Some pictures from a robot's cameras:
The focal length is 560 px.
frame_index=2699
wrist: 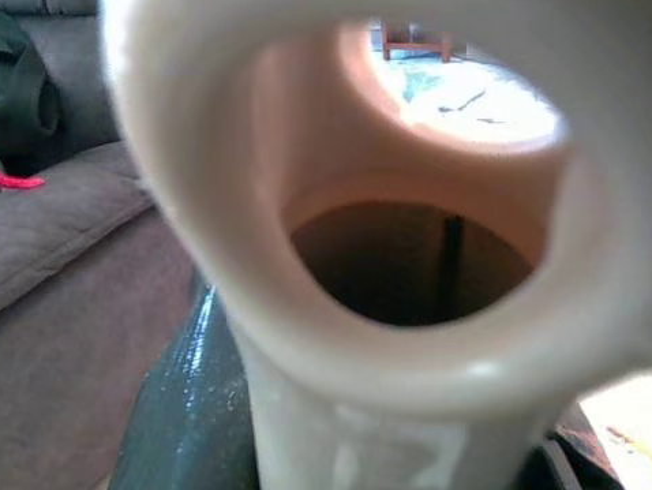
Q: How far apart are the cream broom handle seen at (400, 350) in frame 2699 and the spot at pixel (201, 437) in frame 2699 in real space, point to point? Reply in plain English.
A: About 2.4 cm, straight-line.
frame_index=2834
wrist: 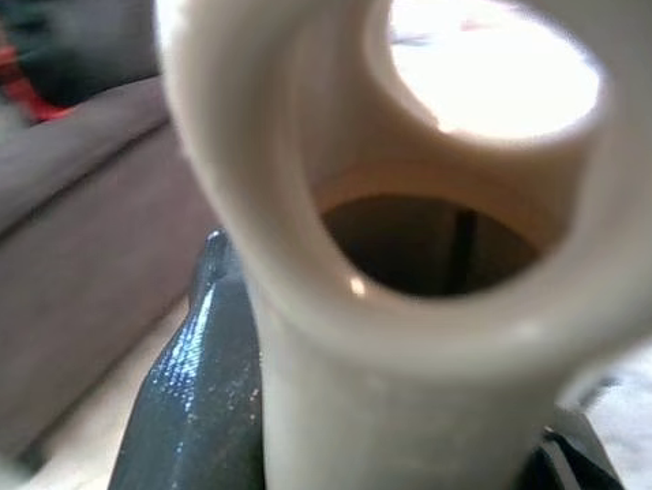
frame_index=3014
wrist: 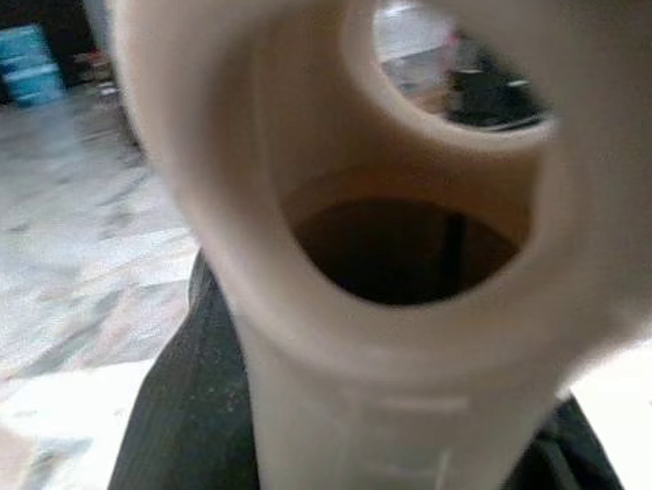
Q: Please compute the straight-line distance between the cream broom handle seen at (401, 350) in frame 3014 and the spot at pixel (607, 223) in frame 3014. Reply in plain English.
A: I'd say 2.1 cm.
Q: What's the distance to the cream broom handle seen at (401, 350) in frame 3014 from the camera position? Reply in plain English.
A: I'd say 4.6 cm.
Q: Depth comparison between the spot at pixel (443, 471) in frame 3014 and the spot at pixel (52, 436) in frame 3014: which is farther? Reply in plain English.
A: The spot at pixel (52, 436) in frame 3014.
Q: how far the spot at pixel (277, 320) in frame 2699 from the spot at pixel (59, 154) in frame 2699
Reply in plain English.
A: Best guess: 80.8 cm.
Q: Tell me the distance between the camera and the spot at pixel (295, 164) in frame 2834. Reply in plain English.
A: Roughly 5.3 cm.
